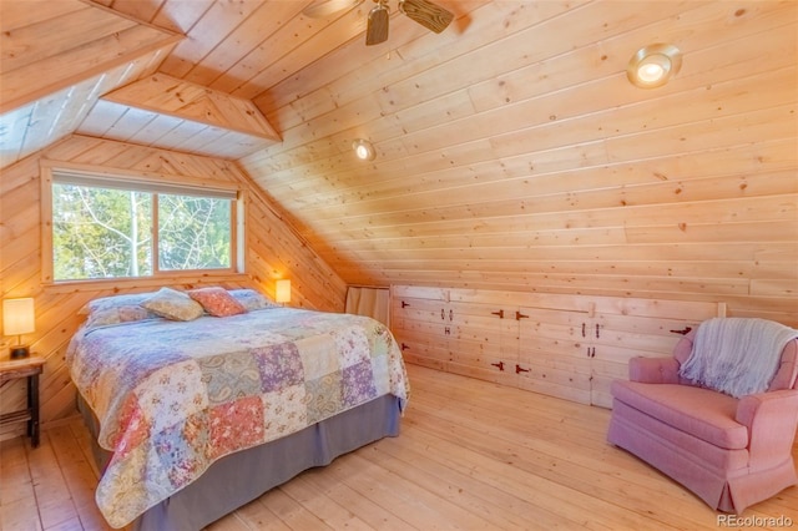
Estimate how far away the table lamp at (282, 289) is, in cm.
460.5
